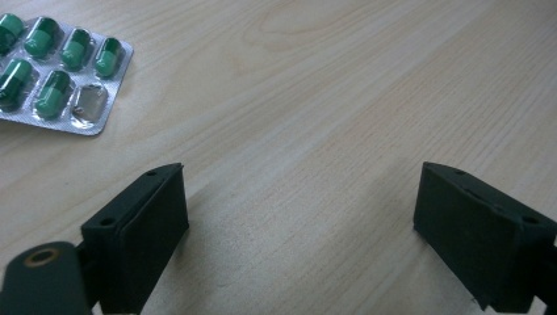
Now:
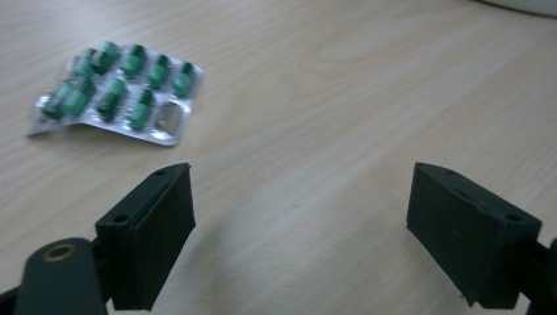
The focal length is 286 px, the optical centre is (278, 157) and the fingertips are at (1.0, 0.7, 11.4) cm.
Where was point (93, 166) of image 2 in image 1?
[0, 163]
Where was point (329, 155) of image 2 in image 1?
[272, 136]
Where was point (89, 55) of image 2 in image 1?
out of view
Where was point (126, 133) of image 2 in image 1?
[38, 123]
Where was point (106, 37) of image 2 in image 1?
[12, 11]
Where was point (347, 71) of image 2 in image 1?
[294, 43]
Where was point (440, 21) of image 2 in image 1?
out of view
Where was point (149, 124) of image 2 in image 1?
[66, 111]
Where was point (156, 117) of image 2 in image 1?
[73, 103]
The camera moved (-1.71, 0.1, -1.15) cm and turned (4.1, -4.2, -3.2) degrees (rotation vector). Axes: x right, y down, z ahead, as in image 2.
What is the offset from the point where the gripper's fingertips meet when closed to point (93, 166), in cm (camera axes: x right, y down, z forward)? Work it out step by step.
In image 1: (0, 163)
Lens distortion: small
Corrected for the turn = (0, 163) rotated by (-4.1, 4.2, 3.2) degrees = (37, 168)
Shift in x = 37 - 93 = -56 px
Pixels from centre = 37 - 278 = -241 px
Depth = (focal length × move right - pixels from centre × move ahead) / shift = (286 × (-1.71) - (-241) × (-1.15)) / (-56) = (-489.06 - 277.15) / (-56) = -766.21 / (-56) = 13.7 cm
Right of the camera = (x - centre x) × depth / focal length = (93 - 278) × 13.7 / 286 = -8.9 cm
Down from the camera = (y - centre y) × depth / focal length = (166 - 157) × 13.7 / 286 = 0.4 cm
Offset = (right, down, depth) - fingertips = (-8.9, 0.4, 13.7) - (1.0, 0.7, 11.4) = (-9.9, -0.3, 2.3) cm
Would the fingertips close on that exact spot? no
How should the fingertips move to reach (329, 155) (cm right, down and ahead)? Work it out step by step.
In image 1: (272, 136)
Lens distortion: small
Corrected for the turn = (272, 136) rotated by (-4.1, 4.2, 3.2) degrees = (294, 157)
Shift in x = 294 - 329 = -35 px
Pixels from centre = 294 - 278 = 16 px
Depth = (focal length × move right - pixels from centre × move ahead) / shift = (286 × (-1.71) - 16 × (-1.15)) / (-35) = (-489.06 - (-18.4)) / (-35) = -470.66 / (-35) = 13.4 cm
Right of the camera = (x - centre x) × depth / focal length = (329 - 278) × 13.4 / 286 = 2.4 cm
Down from the camera = (y - centre y) × depth / focal length = (155 - 157) × 13.4 / 286 = -0.1 cm
Offset = (right, down, depth) - fingertips = (2.4, -0.1, 13.4) - (1.0, 0.7, 11.4) = (1.4, -0.8, 2.0) cm
Would the fingertips close on that exact spot? no
